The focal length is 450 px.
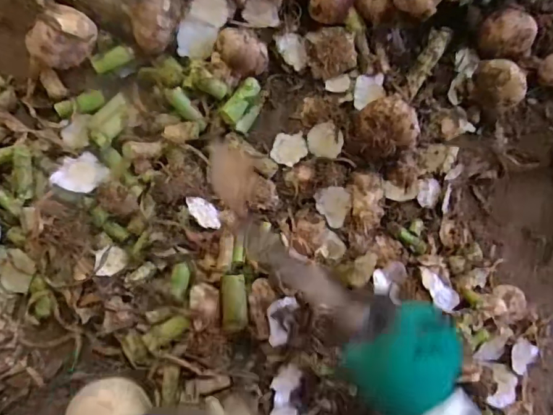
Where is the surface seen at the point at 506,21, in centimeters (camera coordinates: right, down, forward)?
(24.3, -19.7, 47.6)

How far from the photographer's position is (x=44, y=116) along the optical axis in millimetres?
476

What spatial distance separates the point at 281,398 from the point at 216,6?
1.327 feet

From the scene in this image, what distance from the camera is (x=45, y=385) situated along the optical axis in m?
0.46

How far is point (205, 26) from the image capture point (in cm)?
46.2

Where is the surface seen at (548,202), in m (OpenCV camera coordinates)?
(0.318, -0.005, 0.525)

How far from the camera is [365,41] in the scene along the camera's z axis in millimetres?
500

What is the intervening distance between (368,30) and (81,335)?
0.44 metres

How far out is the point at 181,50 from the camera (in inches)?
18.35

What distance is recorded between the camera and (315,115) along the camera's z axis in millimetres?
494

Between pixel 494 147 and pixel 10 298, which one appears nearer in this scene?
pixel 10 298

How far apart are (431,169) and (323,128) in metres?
0.13

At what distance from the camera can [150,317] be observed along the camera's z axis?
0.44 metres

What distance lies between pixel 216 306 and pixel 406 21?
0.37 meters

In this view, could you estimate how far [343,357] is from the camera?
34.1 centimetres

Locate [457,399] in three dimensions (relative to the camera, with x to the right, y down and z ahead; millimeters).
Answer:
(130, 138, 325)

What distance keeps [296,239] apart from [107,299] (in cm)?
19.3

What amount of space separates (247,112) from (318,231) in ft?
0.49

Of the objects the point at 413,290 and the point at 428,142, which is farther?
the point at 428,142

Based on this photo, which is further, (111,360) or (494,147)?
(494,147)

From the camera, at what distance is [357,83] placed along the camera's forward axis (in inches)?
19.47
